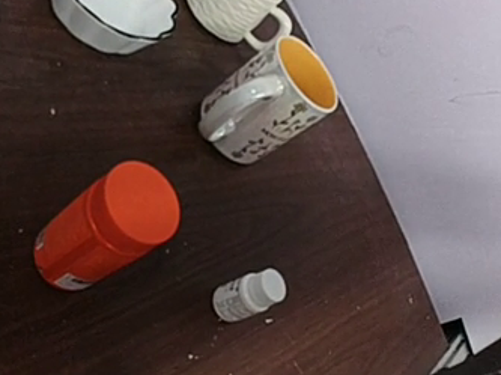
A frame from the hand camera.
What would a ruler say the small white bottle near (250,294) is, lengthwise in centimeters? Round it.
Answer: 6 cm.
the small white bottle near (250,294) how wide
(in centimeters) Round it.
Answer: 3 cm.
Grasp planning: width of the orange bottle near (124,217) in centimeters? Round it.
Answer: 5 cm.
What's the straight distance from the small white bottle near (250,294) over to the white bowl near (113,3) in centimeters? Round it.
Answer: 33 cm.
Looking at this photo, what's the depth of the orange bottle near (124,217) in centimeters? Round it.
Answer: 27 cm.
